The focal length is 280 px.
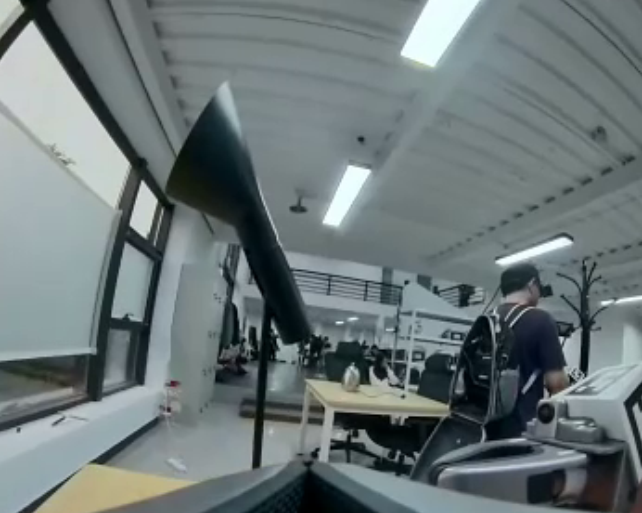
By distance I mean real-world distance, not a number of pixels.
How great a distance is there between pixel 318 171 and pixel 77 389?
306.8cm

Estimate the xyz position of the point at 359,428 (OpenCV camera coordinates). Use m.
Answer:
(0.352, 1.461, 2.105)

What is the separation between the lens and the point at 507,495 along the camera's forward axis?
11.9cm

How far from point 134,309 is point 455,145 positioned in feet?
11.30

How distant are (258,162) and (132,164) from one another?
1.25 meters

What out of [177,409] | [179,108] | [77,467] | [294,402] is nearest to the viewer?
[77,467]

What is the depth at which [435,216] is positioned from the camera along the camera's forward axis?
11.706ft

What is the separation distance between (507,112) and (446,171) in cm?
88.3

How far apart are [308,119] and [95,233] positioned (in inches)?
76.75

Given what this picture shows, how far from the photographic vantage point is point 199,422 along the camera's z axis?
271.4cm

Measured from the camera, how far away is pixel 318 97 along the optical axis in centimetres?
210.4

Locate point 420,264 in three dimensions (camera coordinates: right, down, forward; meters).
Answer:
(1.644, 0.102, 4.595)

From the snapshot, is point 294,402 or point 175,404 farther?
point 294,402

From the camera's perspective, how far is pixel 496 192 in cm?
285.1

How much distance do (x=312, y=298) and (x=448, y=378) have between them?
294.4 cm

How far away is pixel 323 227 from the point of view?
4399 mm

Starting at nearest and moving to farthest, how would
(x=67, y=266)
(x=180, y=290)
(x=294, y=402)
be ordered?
1. (x=67, y=266)
2. (x=180, y=290)
3. (x=294, y=402)

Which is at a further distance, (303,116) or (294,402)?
(294,402)

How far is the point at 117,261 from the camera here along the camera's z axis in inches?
83.61

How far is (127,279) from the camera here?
2401mm

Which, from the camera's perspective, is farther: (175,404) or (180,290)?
(180,290)

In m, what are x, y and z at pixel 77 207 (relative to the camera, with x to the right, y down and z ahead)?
(-1.701, -0.442, 1.632)

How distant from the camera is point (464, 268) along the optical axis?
4.59m
